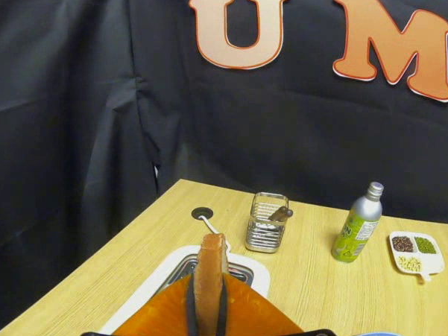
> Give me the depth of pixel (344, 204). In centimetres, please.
Maybe 69.9 cm.
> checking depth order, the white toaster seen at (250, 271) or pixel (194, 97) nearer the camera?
The white toaster seen at (250, 271) is closer.
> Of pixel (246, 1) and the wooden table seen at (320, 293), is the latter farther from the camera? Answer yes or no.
No
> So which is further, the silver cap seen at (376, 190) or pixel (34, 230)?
Probably pixel (34, 230).
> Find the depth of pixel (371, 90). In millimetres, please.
It's about 527 mm away.
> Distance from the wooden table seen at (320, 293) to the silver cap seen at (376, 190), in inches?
Close to 8.9 in.
